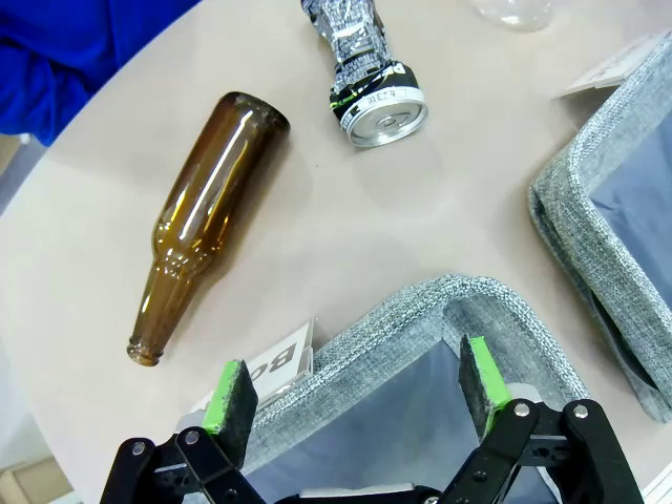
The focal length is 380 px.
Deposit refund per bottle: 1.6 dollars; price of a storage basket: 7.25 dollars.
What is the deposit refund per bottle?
The deposit refund per bottle is 1.6 dollars.
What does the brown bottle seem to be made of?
Brown glass
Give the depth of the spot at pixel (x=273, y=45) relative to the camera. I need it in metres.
0.277 metres.
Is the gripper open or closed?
The gripper is open, with its two fingers apart.
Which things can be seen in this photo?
There is a brown bottle, a crushed can, two grey fabric baskets with labels, part of a clear item, some blue fabric and a gripper, around a pale table.
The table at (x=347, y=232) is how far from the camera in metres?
0.253 metres.
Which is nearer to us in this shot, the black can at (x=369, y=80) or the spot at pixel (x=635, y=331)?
The spot at pixel (x=635, y=331).
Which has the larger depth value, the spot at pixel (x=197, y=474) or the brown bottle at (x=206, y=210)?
The brown bottle at (x=206, y=210).
